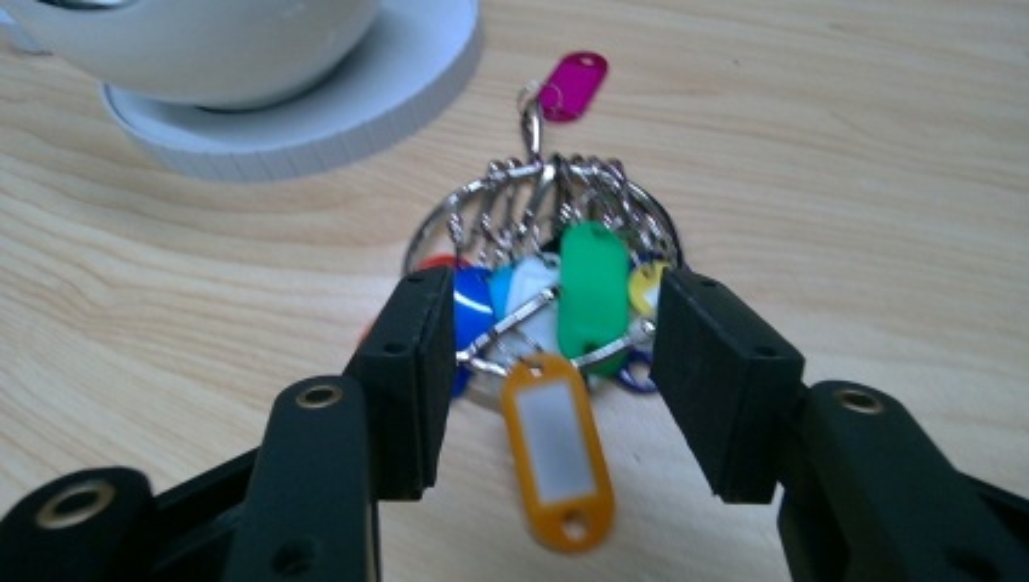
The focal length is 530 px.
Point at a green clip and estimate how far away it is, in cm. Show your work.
Pixel: (595, 253)
Edge pixels: (561, 289), (627, 289)
Apparent span = 627 - 561 = 66 px
Physical span: about 2.0 cm
Depth = focal length * physical span / apparent span = 530 * 2.0 / 66 = 16.1 cm
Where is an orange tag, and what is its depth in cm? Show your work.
Pixel: (544, 398)
Edge pixels: (532, 355), (581, 550)
Apparent span = sqrt((581 - 532)^2 + (550 - 355)^2) = 201 px
Physical span: about 4.8 cm
Depth = focal length * physical span / apparent span = 530 * 4.8 / 201 = 12.7 cm
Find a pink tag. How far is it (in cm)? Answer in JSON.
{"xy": [569, 88], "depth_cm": 21.9}
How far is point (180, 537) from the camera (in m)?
0.06
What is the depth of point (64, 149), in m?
0.22
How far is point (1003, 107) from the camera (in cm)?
20.2
